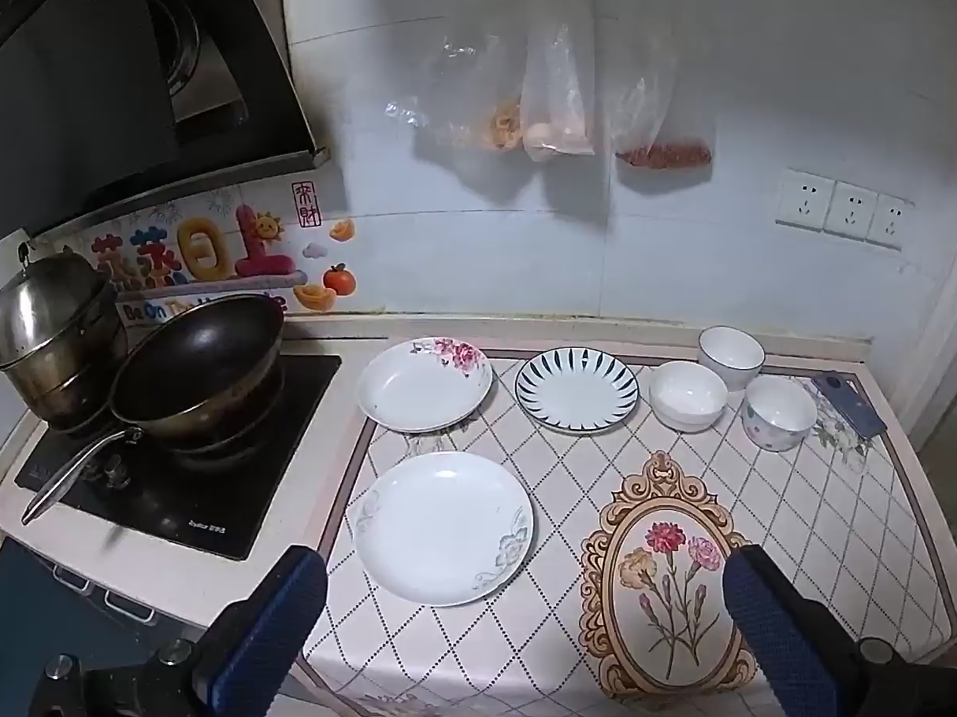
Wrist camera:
1. What would you say the width of the white plate located at column 443, row 527 is?
0.206 meters
2. Give the depth of the white plate located at column 443, row 527 relative to the camera.
0.535 meters
